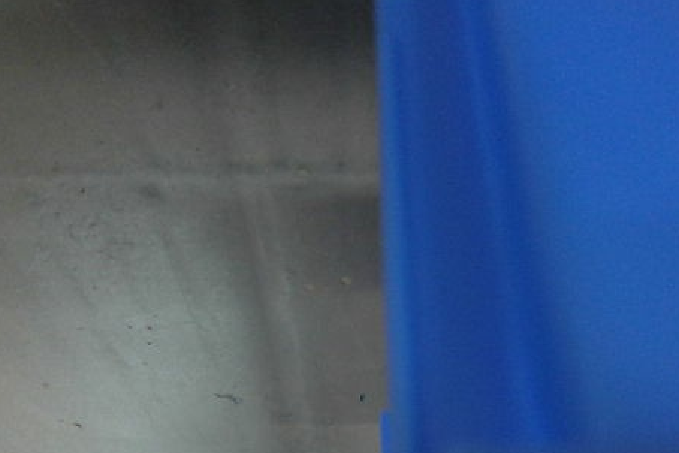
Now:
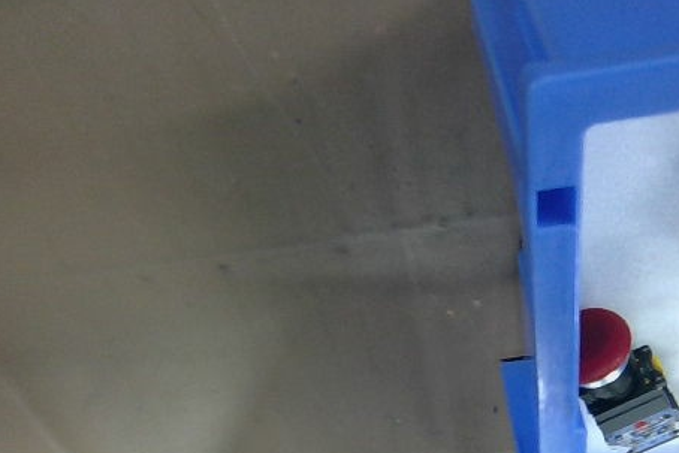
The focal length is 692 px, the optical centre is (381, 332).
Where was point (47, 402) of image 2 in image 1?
out of view
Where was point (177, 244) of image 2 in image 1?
out of view
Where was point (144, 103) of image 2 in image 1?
out of view
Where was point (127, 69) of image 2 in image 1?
out of view
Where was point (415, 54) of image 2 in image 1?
out of view
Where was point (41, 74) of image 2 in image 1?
out of view
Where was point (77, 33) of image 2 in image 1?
out of view
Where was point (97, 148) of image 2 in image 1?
out of view
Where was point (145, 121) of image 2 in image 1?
out of view
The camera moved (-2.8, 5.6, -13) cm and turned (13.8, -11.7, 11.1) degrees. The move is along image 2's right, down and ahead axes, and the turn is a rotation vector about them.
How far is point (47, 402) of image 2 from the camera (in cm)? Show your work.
Match in image 1: out of view, so can't triangulate
Depth by eye ≈ 42.1 cm
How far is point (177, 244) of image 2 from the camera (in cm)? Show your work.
Match in image 1: out of view, so can't triangulate
Depth by eye ≈ 35.5 cm
